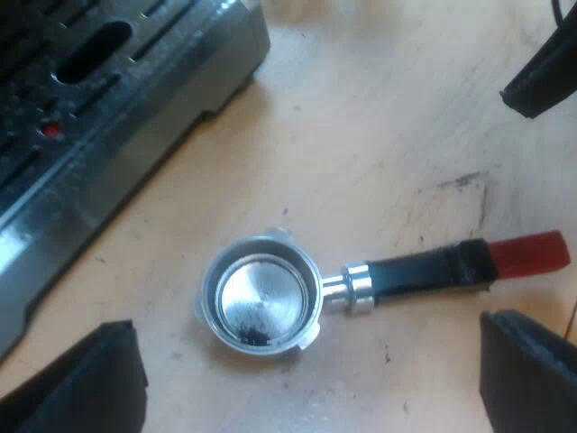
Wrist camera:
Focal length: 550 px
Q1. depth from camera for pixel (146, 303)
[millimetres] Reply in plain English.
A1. From the viewpoint of this photo, pixel (146, 303) is 298 millimetres away.

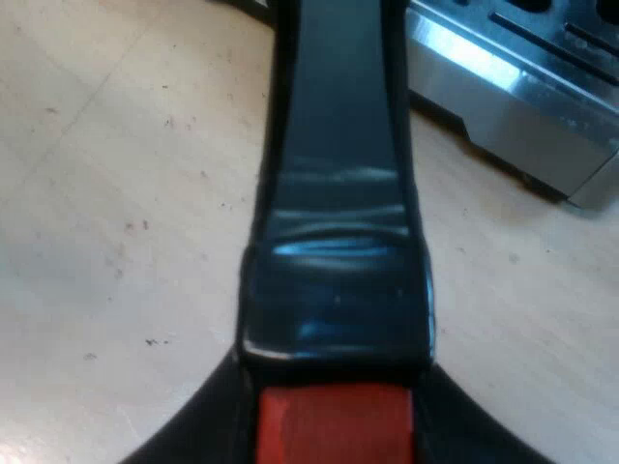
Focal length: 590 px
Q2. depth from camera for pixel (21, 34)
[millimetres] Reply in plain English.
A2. From the viewpoint of this photo, pixel (21, 34) is 311 millimetres away.

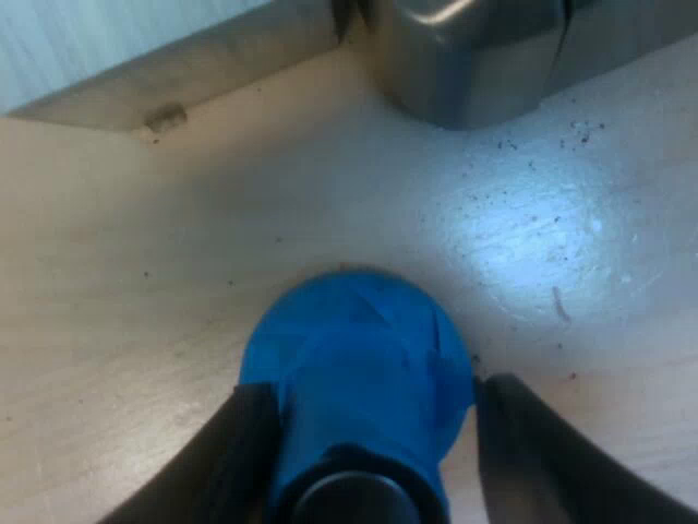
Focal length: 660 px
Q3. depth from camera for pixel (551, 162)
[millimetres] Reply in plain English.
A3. From the viewpoint of this photo, pixel (551, 162) is 145 millimetres away.

